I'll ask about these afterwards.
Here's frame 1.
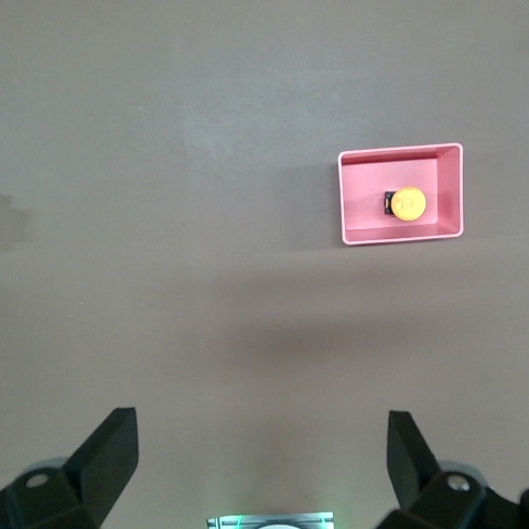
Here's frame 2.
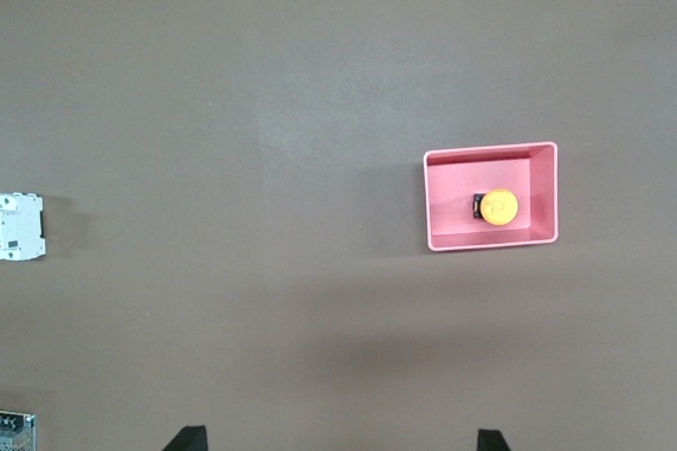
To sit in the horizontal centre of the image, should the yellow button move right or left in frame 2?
left

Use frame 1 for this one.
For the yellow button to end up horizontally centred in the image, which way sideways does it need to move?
left

